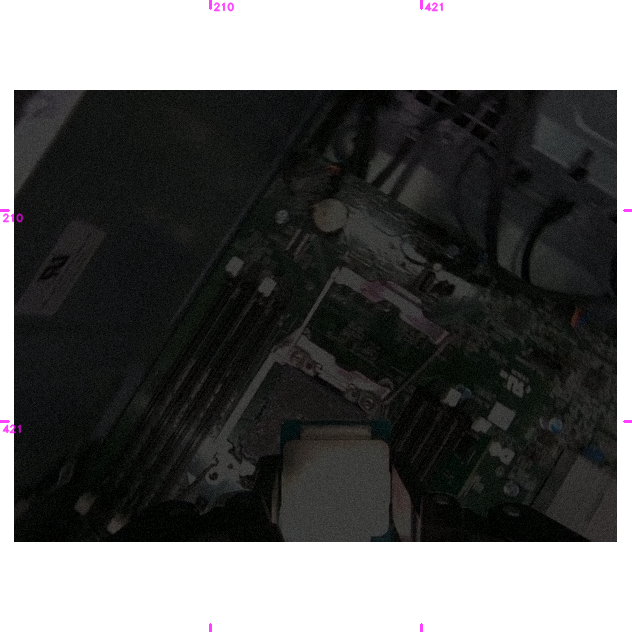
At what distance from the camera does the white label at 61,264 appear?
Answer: 10 cm
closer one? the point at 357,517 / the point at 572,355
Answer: The point at 357,517
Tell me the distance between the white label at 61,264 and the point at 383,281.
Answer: 16 cm
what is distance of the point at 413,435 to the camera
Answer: 21 cm
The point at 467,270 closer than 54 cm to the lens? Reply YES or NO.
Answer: YES
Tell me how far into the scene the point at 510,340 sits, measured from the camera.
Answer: 22 cm
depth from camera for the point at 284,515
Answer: 15 cm
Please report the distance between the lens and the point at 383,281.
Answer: 22 cm
